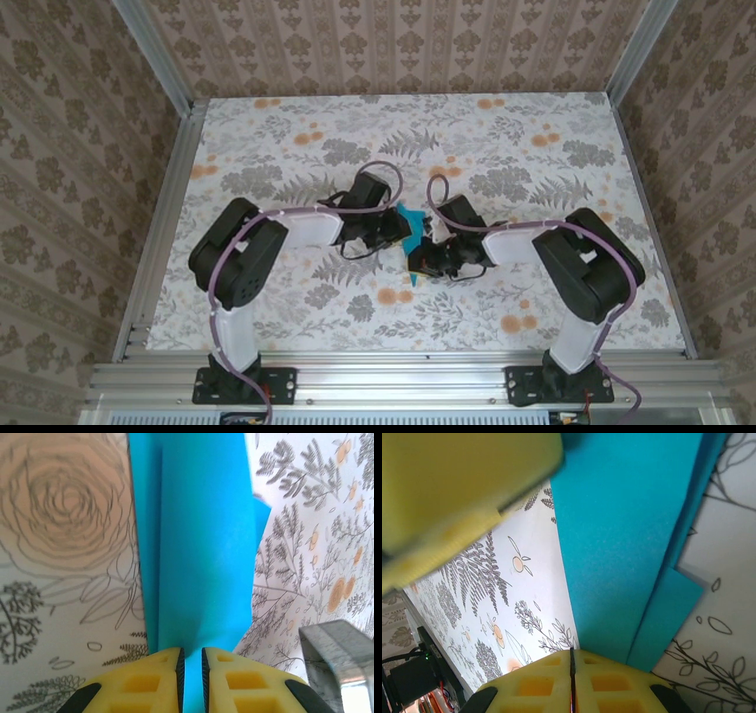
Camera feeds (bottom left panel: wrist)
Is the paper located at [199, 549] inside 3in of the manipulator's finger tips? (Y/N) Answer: Y.
